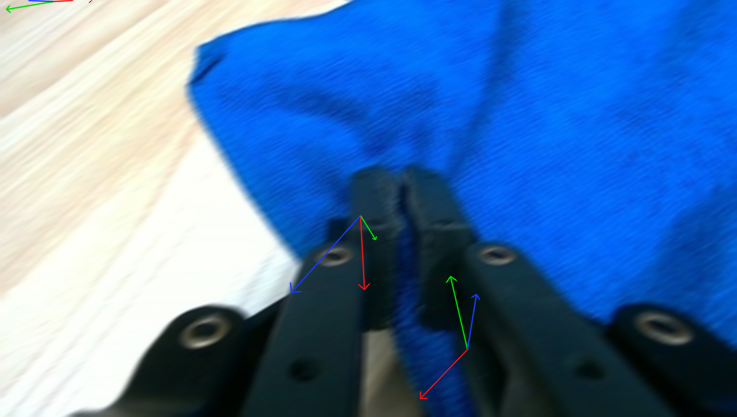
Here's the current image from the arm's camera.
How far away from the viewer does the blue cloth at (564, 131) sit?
10.8 centimeters.

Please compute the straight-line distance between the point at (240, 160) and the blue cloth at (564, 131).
9.4 centimeters.

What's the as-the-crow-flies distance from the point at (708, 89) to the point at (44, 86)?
21.6 centimeters.

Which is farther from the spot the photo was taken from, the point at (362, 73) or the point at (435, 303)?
The point at (362, 73).

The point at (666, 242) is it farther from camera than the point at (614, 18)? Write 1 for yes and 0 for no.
0

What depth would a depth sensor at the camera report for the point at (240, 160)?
10.9 centimeters.

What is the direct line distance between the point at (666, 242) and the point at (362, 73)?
9.5 centimeters.

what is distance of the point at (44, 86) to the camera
13.3 centimeters.

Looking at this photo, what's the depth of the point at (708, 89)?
11.0 centimeters.

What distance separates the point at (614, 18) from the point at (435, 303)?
12.3 centimeters.

